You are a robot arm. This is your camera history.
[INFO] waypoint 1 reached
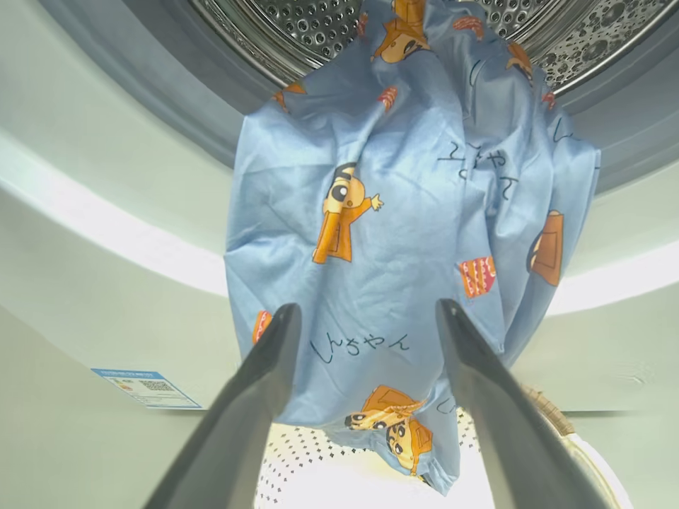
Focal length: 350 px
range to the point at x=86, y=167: 20 centimetres.
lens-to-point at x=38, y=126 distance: 19 centimetres.
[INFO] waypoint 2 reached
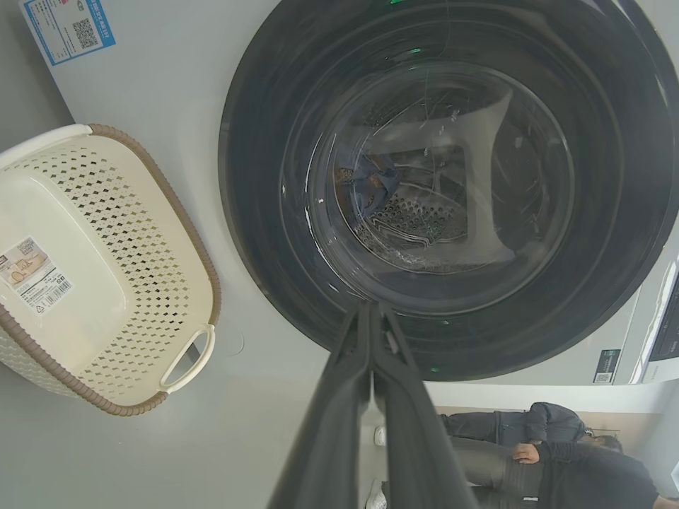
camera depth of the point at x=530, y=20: 27 centimetres.
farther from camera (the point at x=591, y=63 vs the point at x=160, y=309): The point at x=160, y=309.
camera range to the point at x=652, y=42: 25 centimetres.
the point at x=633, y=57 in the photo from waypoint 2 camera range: 26 centimetres.
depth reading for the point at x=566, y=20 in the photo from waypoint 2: 26 centimetres.
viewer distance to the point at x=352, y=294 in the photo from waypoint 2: 46 centimetres.
